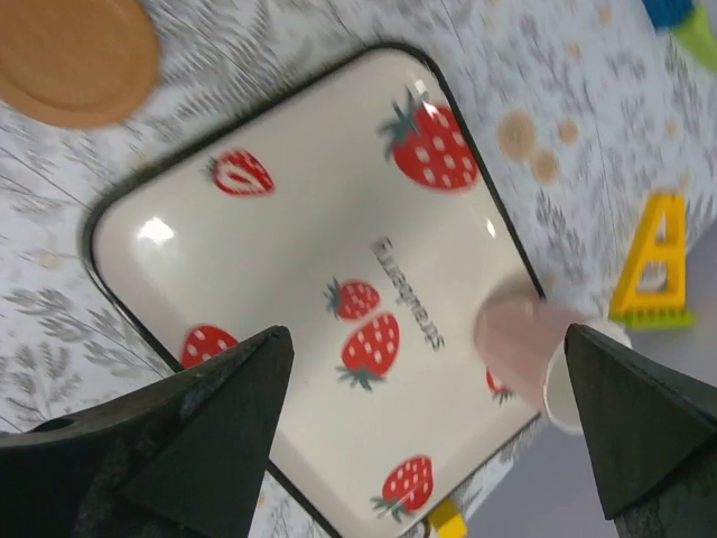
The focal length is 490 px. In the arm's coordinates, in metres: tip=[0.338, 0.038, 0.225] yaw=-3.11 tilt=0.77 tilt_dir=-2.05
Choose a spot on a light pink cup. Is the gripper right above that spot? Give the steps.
Light pink cup: pixel (522, 325)
Spot straight below the gripper: (298, 239)
Gap right in the picture ≈ 0.147 m
Gap up in the picture ≈ -0.066 m
Picture right, in the arm's axes = (cos(yaw), sin(yaw)) = (cos(-3.11), sin(-3.11)) = (-1.000, -0.032)
Picture up, in the arm's axes = (-sin(yaw), cos(yaw)) = (0.032, -1.000)
Move = gap right * picture right + gap up * picture up = 0.147 * (-1.000, -0.032) + (-0.066) * (0.032, -1.000) = (-0.149, 0.061) m
New position = tip + move = (0.338, 0.038) + (-0.149, 0.061) = (0.189, 0.099) m
Length of the move = sqrt((-0.149)^2 + 0.061^2) = 0.161 m
Lined up (within 0.02 m)? 0.161 >= 0.02, so no
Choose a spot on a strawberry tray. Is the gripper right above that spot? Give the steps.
Strawberry tray: pixel (318, 224)
Spot straight below the gripper: (298, 239)
Gap right in the picture ≈ 0.015 m
Gap up in the picture ≈ 0.010 m
Picture right, in the arm's axes = (cos(yaw), sin(yaw)) = (cos(-3.11), sin(-3.11)) = (-1.000, -0.032)
Picture up, in the arm's axes = (-sin(yaw), cos(yaw)) = (0.032, -1.000)
Move = gap right * picture right + gap up * picture up = 0.015 * (-1.000, -0.032) + 0.010 * (0.032, -1.000) = (-0.015, -0.010) m
New position = tip + move = (0.338, 0.038) + (-0.015, -0.010) = (0.323, 0.028) m
Length of the move = sqrt((-0.015)^2 + (-0.010)^2) = 0.018 m
Lined up (within 0.02 m)? 0.018 < 0.02, so yes
